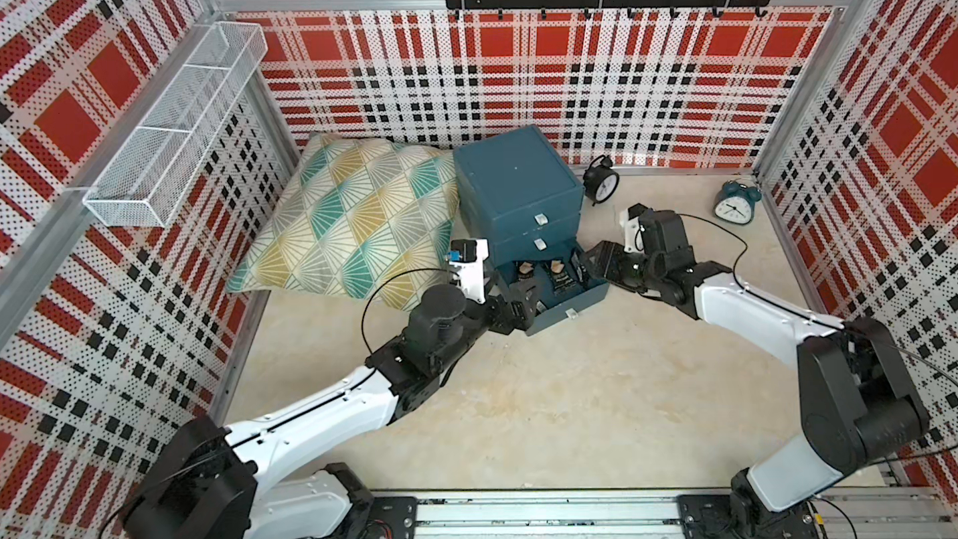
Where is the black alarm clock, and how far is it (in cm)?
(600, 180), 112.3 cm
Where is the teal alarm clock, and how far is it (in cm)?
(736, 202), 109.2 cm
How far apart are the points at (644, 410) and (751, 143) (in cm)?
73.3
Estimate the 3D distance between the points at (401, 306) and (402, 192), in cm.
23.3
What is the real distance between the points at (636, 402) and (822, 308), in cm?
49.1
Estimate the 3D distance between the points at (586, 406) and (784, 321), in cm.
43.6
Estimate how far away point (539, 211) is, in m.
0.88
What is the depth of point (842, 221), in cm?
99.1
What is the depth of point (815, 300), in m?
1.06
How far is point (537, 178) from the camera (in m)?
0.92
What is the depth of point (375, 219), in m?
0.95
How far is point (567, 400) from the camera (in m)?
0.88
